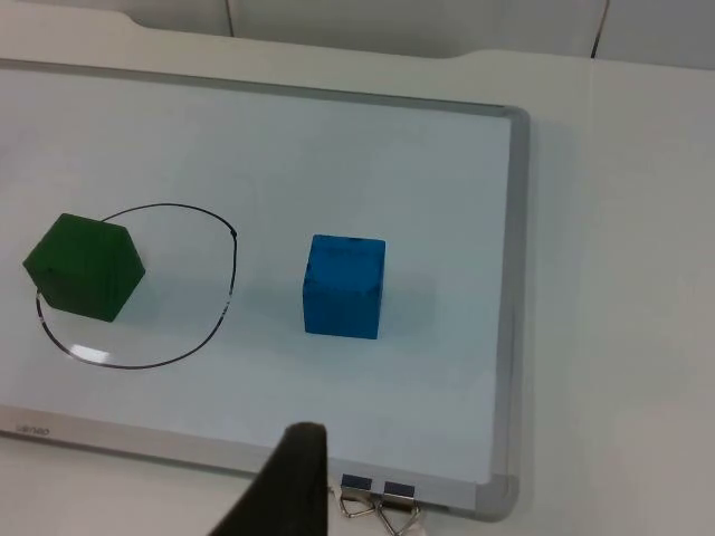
1. Supposing the image were spun a quarter turn four times, would the green cube at (85, 268) lie to the right or left of the blue cube at (346, 267)?
Left.
2. Is the x-value of the green cube at (85, 268) larger than that of the blue cube at (346, 267) in the image?
No.
